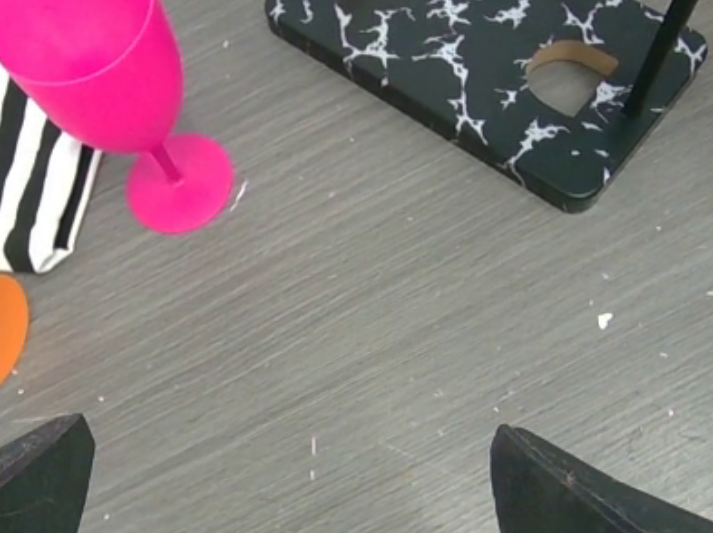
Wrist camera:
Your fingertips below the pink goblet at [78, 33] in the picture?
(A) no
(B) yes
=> (B)
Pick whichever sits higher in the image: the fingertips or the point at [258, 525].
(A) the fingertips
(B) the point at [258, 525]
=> (A)
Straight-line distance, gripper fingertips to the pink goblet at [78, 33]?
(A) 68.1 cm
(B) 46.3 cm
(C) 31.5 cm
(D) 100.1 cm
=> (C)
